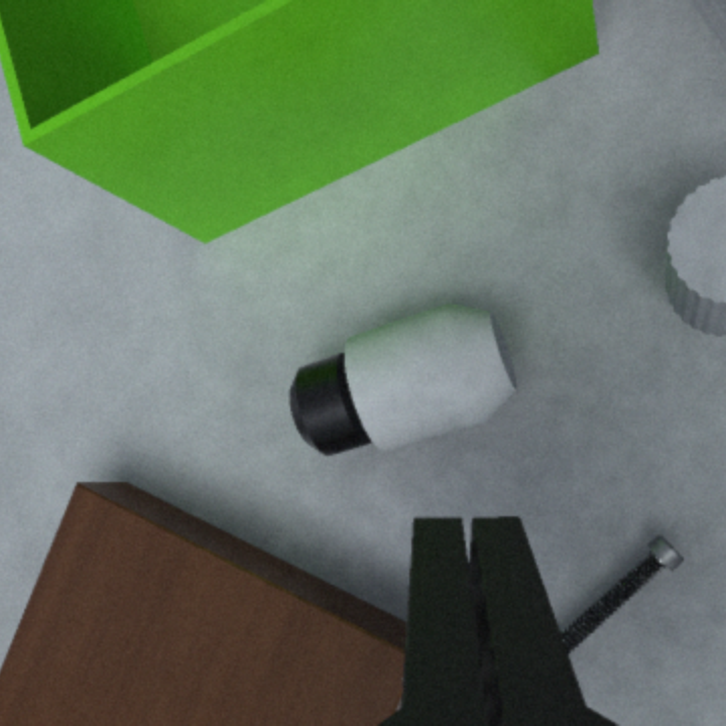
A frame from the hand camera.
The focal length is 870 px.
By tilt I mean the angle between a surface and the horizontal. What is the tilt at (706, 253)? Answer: About 0°
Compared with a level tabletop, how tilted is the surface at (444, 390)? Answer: About 29°
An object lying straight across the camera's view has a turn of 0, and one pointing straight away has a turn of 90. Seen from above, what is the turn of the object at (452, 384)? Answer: About 15°
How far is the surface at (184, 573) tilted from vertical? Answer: About 90°
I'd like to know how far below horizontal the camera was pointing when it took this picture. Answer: About 70°
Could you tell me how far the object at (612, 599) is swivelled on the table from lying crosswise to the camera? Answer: About 42°
